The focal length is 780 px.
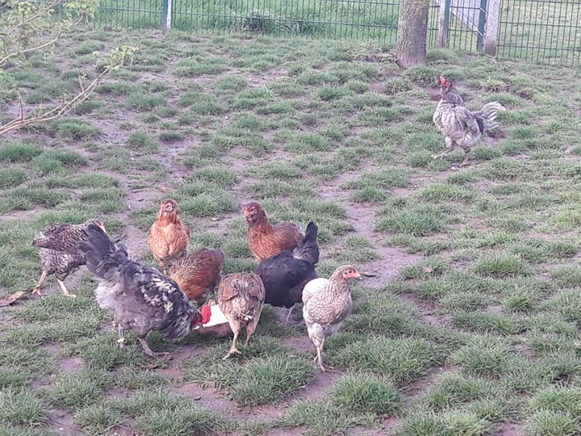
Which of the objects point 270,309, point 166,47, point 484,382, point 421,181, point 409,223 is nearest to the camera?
point 484,382

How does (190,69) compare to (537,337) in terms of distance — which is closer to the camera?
(537,337)

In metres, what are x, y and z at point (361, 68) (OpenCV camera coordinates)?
(1.20, -2.54, 13.21)

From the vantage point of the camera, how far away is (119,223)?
8.09m

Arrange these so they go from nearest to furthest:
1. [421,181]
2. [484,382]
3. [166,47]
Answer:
1. [484,382]
2. [421,181]
3. [166,47]

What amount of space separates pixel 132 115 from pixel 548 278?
269 inches

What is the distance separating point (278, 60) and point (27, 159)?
5.48 m

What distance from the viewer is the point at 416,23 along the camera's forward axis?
1329 cm

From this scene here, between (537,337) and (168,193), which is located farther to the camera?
(168,193)

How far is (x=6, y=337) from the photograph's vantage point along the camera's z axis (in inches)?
230

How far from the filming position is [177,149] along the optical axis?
1043 cm

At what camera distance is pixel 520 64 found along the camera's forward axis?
14389mm

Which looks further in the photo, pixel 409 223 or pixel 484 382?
pixel 409 223

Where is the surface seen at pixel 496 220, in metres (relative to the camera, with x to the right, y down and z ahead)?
(2.20, 0.02, 8.29)

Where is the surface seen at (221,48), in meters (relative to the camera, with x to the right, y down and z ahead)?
(-1.29, -3.19, 14.62)

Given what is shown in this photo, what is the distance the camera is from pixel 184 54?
14.1 metres

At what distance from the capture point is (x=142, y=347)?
5.82m

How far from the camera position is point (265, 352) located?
5.75 meters

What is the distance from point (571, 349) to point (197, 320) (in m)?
2.76

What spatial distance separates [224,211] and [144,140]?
2.39m

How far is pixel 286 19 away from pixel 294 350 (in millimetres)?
11043

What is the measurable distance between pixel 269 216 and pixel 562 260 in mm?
3014

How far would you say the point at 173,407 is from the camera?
5.05 m
